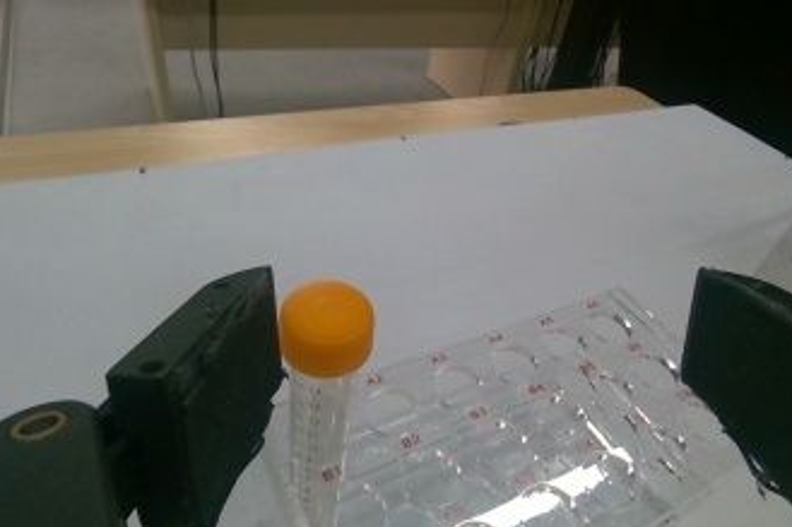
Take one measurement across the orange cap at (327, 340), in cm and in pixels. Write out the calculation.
Actual span ≈ 2.2 cm
Edges: (327, 282), (327, 376)
Apparent span = 376 - 282 = 94 px
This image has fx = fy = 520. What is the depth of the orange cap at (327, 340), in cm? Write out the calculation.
Depth = focal length × actual span / apparent span = 520 × 2.2 / 94 = 12.2 cm
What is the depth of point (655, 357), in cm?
19.5
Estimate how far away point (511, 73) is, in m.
1.83
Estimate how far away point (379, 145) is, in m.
0.43
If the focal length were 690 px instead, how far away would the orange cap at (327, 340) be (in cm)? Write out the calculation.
Depth = focal length × actual span / apparent span = 690 × 2.2 / 94 = 16.1 cm
